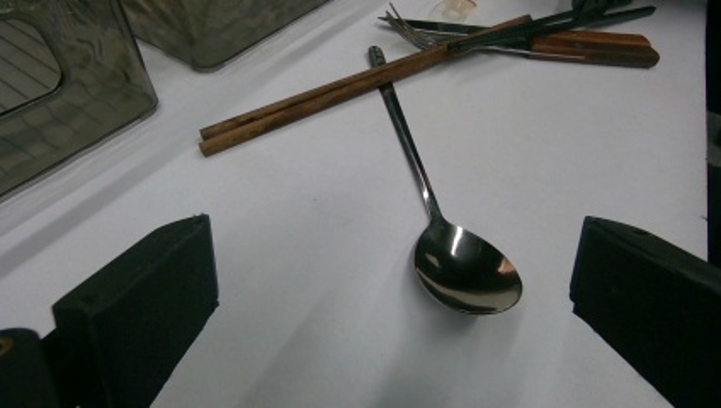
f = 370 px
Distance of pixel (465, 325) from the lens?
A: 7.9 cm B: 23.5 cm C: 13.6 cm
C
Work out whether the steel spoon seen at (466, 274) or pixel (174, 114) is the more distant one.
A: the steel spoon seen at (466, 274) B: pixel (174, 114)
B
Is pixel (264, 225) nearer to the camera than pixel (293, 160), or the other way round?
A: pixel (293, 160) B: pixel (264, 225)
B
